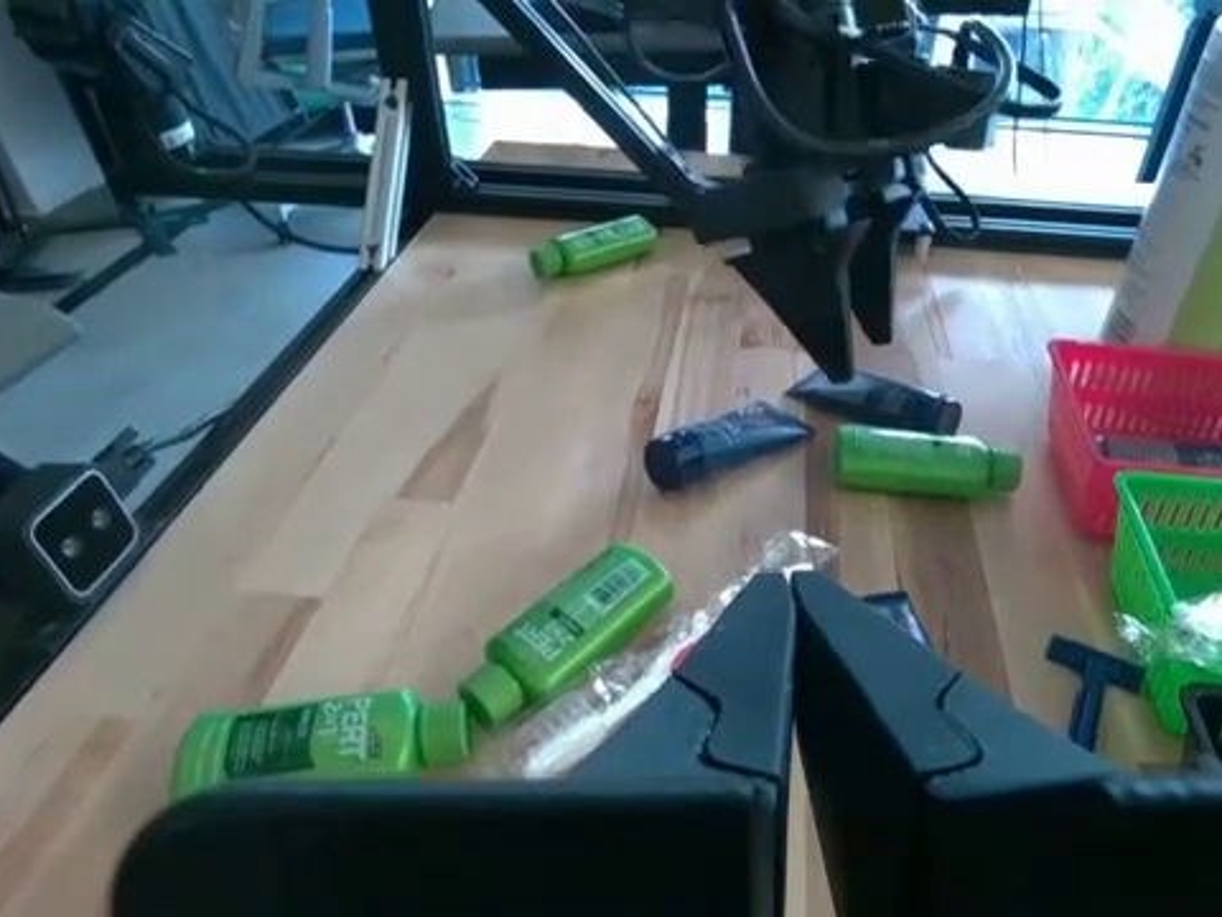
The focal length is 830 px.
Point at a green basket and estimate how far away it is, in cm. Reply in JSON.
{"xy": [1218, 533], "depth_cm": 38.6}
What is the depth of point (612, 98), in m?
0.639
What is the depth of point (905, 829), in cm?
6.1
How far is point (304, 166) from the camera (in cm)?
70.3
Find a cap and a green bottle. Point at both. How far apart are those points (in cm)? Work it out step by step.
Cap: at (441, 724), depth ≈ 30.2 cm
Green bottle: at (589, 615), depth ≈ 34.1 cm
Gap in the image plane ≈ 5.9 cm
Depth gap = 34.1 − 30.2 = 3.9 cm
Total distance = √(gap in the image plane² + depth gap²) = √(5.9² + 3.9²) = 7.1 cm
